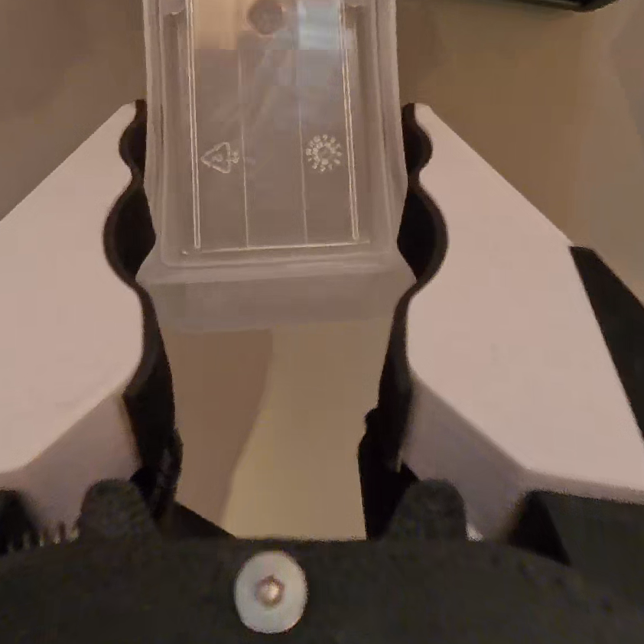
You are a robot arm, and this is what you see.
From the camera's viewpoint, the closer of the spot at pixel 367,261 and the spot at pixel 552,295 is the spot at pixel 552,295.
As the crow flies, the spot at pixel 552,295 to the spot at pixel 367,261 is 5.2 centimeters.
As for the spot at pixel 587,275 and the spot at pixel 208,395, the farther away is the spot at pixel 208,395.
The distance between the lens and the spot at pixel 496,413 is 7.4 centimeters.
The vector from the spot at pixel 208,395 to the spot at pixel 496,413 has a length of 23.2 centimeters.
Of the pair the spot at pixel 533,336 and the spot at pixel 141,551, the one farther out is the spot at pixel 533,336.
The estimated distance from the spot at pixel 587,275 to the spot at pixel 141,551 is 6.7 centimeters.
